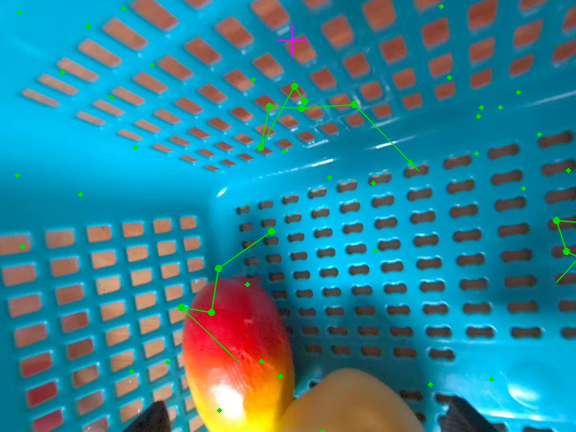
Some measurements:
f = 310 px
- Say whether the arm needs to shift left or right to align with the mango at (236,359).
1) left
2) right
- 1)
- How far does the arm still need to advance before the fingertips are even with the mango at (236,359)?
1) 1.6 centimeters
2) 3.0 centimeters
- 2)
